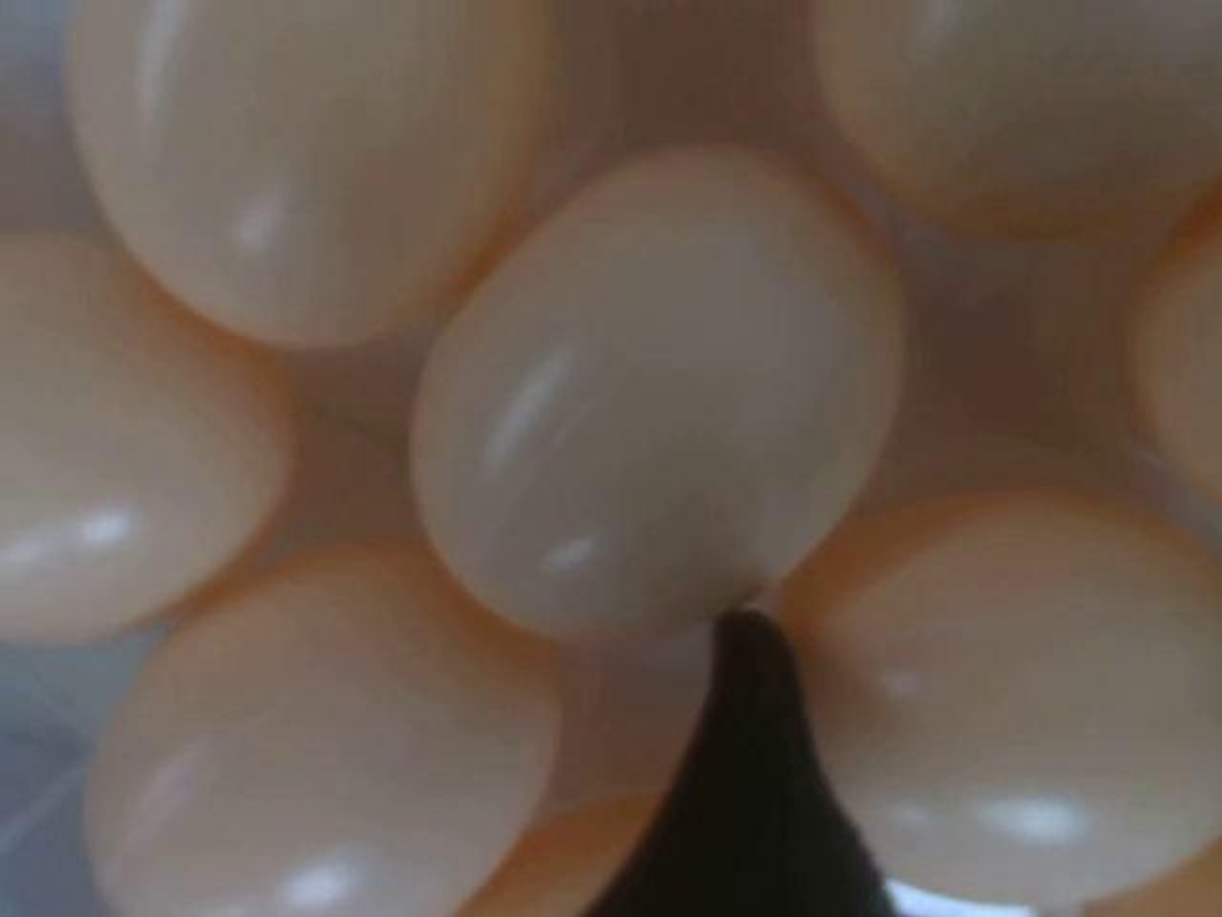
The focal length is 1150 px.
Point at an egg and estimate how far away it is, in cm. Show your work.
Position in the image: (308, 163)
Endpoints: (88, 172), (526, 172)
Size in pixels = 526 - 88 = 438 px
True size ≈ 3.9 cm
Depth = focal length * true size / size in pixels = 1150 * 3.9 / 438 = 10.2 cm
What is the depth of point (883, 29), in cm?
9.9
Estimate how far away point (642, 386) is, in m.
0.100
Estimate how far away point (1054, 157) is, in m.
0.097
